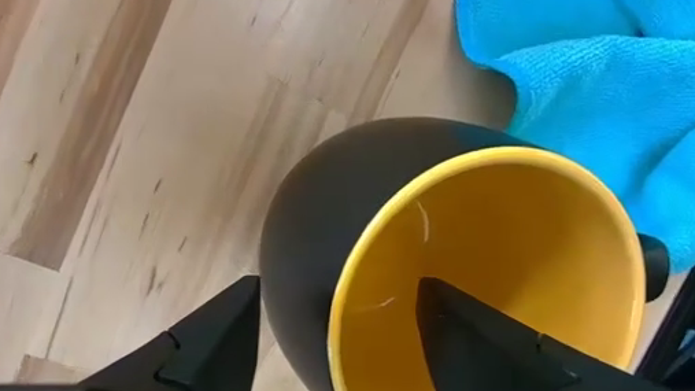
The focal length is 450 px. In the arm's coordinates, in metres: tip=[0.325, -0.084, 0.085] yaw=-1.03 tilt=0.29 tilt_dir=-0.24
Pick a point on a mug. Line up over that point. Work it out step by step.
Mug: at (505, 232)
Where the gripper would land: (283, 231)
Offset right in the image ≈ 0.054 m
Offset up in the image ≈ 0.012 m
Image right, in the arm's axes = (cos(yaw), sin(yaw)) = (cos(-1.03), sin(-1.03)) = (0.515, -0.857)
Image up, in the arm's axes = (-sin(yaw), cos(yaw)) = (0.857, 0.515)
Move = offset right · image right + offset up · image up = 0.054 · (0.515, -0.857) + 0.012 · (0.857, 0.515) = (0.038, -0.040) m
Goal = tip + move = (0.325, -0.084) + (0.038, -0.040) = (0.363, -0.124) m
Distance to move = √(0.038² + (-0.040)²) = 0.055 m
Lined up to begin with (within 0.02 m)? 0.055 ≥ 0.02, so no
